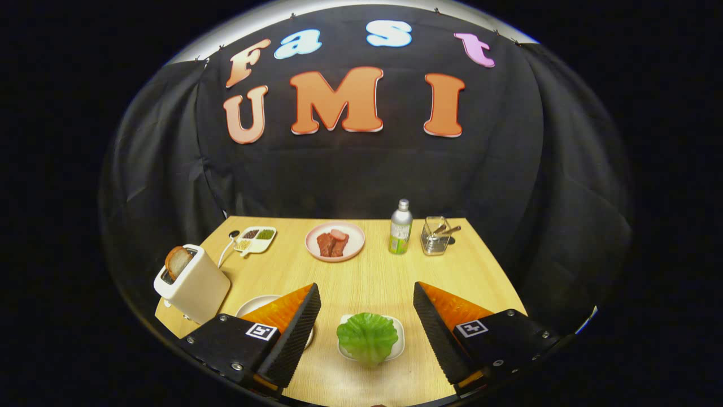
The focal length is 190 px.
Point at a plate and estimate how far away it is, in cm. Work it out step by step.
Pixel: (355, 243)
Endpoints: (304, 241), (364, 241)
Apparent size = 364 − 304 = 60 px
Physical size ≈ 22.0 cm
Distance from the camera = focal length × physical size ÷ apparent size = 190 × 22.0 ÷ 60 = 69.7 cm
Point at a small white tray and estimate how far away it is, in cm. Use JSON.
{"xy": [397, 348], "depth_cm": 27.9}
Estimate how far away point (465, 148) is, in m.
0.652
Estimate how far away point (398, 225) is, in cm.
53.1
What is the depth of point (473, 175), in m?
0.705
